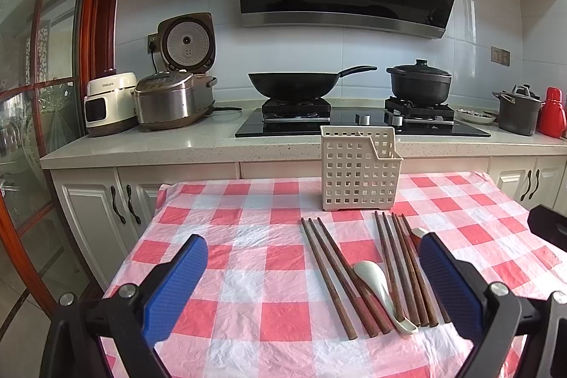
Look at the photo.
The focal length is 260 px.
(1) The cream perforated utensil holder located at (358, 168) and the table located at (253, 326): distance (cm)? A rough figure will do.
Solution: 31
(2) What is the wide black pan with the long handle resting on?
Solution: The stove
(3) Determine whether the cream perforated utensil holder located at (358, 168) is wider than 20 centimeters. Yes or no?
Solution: No.
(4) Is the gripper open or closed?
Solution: Open
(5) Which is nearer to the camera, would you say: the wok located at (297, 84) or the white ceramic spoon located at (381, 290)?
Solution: white ceramic spoon
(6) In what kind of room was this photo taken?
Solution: A kitchen
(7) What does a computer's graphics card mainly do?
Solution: It processes and renders images for display on a screen.
